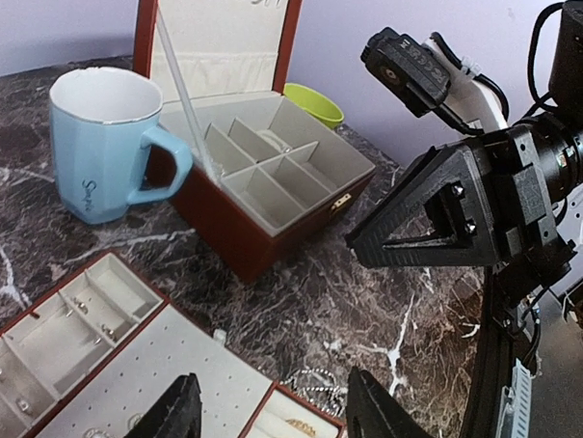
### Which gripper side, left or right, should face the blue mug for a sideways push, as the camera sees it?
left

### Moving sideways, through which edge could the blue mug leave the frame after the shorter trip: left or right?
left

